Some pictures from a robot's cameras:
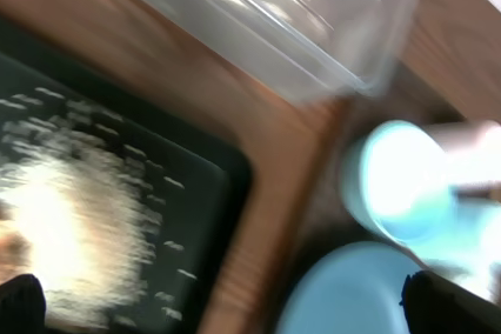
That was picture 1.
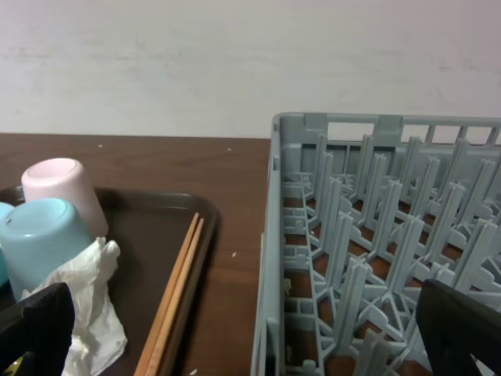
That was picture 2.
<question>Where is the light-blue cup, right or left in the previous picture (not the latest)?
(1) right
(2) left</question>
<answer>(1)</answer>
